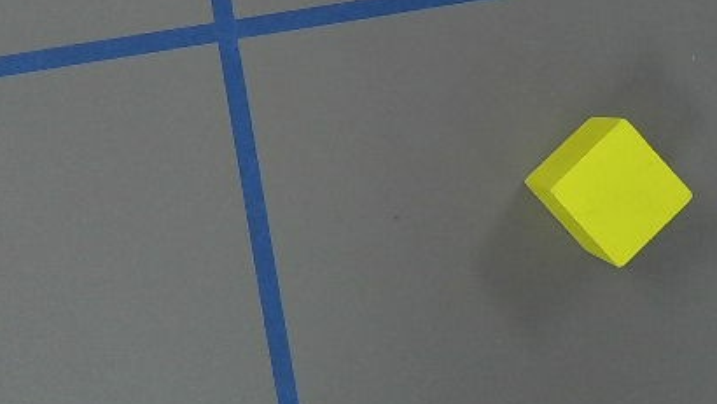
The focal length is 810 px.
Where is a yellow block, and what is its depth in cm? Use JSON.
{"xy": [611, 191], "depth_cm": 37.4}
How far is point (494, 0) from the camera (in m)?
0.423
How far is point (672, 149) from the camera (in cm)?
43.0
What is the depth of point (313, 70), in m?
0.413
